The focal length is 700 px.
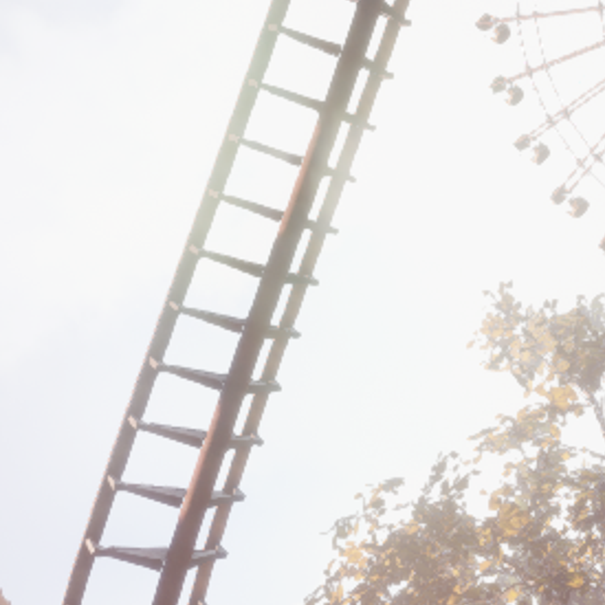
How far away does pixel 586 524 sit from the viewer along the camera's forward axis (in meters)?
52.5

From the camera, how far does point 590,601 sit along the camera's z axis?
72.4m

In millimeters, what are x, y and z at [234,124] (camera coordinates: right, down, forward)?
(-1052, -2820, 10554)

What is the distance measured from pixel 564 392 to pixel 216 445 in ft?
175

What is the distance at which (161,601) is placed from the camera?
11310 millimetres

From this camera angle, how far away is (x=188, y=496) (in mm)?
11288

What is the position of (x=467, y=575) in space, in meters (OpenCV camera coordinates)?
(16.50, 25.77, 77.06)

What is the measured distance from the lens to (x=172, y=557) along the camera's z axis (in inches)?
445

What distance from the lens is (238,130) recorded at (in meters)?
10.6

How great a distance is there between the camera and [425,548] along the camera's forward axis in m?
50.0

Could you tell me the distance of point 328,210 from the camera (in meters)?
11.9

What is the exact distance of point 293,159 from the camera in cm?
1051

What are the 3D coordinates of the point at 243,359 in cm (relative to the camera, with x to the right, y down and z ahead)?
(-88, 72, 1095)
